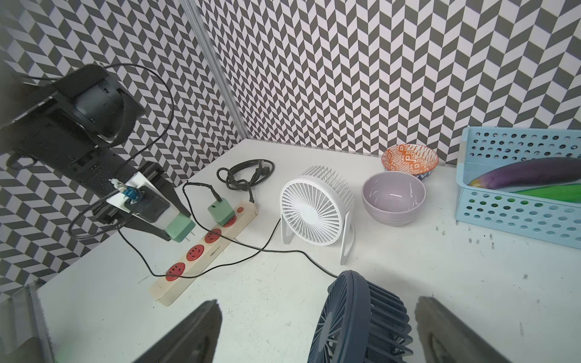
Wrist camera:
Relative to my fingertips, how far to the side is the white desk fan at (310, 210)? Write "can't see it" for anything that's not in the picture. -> 10 mm to the right
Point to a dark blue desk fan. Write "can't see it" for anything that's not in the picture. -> (354, 324)
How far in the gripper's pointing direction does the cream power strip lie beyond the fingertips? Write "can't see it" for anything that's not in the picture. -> about 267 mm
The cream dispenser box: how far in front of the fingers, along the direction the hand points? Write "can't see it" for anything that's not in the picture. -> can't see it
